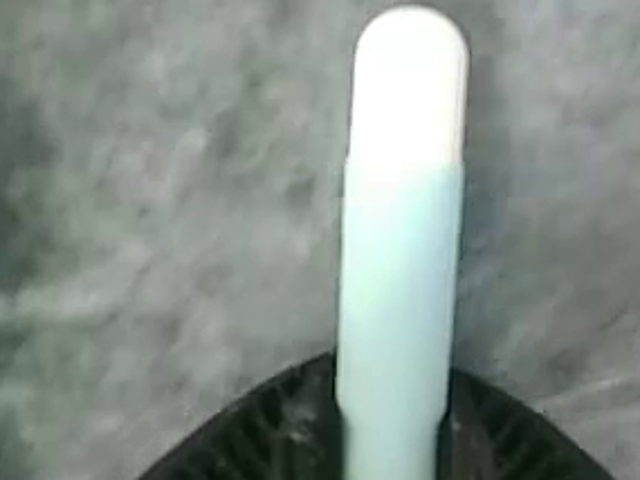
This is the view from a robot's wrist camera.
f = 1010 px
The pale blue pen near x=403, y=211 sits 101 mm from the camera.
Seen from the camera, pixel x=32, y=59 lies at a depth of 111 mm.
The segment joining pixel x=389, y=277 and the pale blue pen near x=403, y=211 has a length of 7 mm.
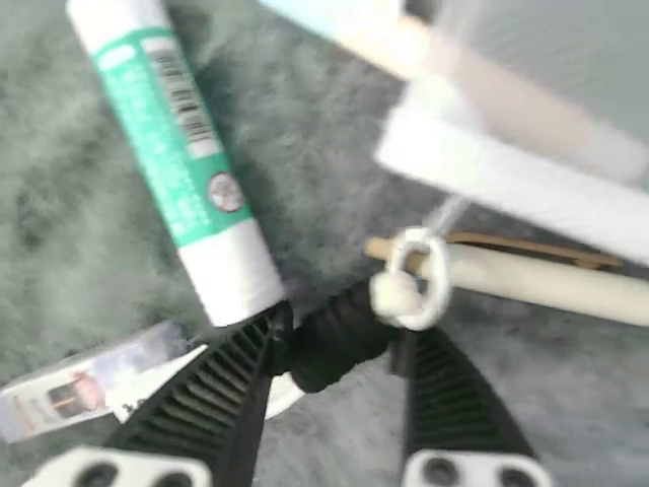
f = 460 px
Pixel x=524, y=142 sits 109 mm from the camera.
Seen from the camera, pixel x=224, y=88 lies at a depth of 117 mm.
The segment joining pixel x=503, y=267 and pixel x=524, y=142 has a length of 30 mm.
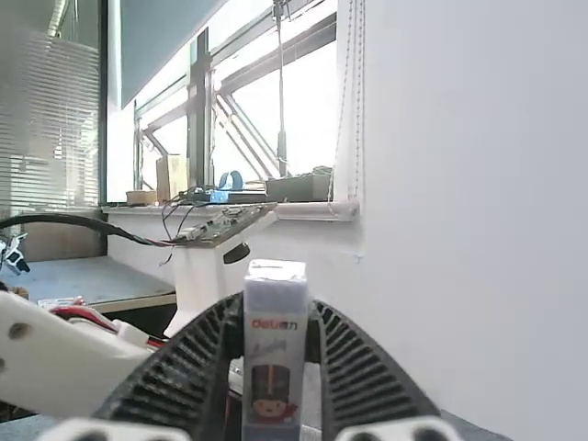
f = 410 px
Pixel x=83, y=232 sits 2355 mm from the camera.
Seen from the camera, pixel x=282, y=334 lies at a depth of 116 mm.
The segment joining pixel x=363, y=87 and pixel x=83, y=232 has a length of 2157 mm.
